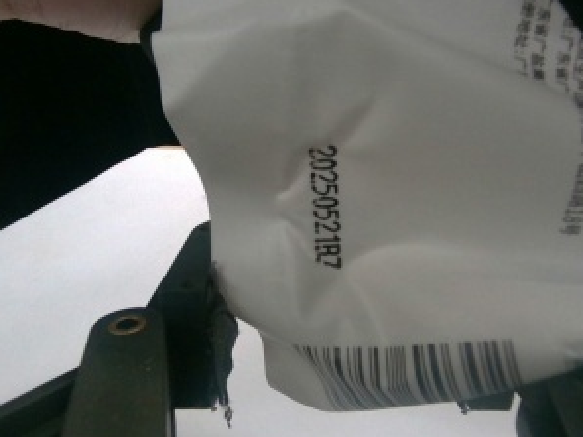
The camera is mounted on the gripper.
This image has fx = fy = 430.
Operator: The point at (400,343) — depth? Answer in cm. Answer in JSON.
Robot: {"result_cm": 6.6}
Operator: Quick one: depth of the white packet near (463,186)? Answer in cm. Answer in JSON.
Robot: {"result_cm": 6.3}
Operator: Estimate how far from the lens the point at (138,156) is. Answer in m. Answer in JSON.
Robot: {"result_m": 0.563}
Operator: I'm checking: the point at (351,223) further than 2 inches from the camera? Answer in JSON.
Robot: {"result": true}
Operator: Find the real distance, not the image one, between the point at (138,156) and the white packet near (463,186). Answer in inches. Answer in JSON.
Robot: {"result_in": 21.8}
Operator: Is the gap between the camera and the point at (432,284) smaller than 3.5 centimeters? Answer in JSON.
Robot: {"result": false}
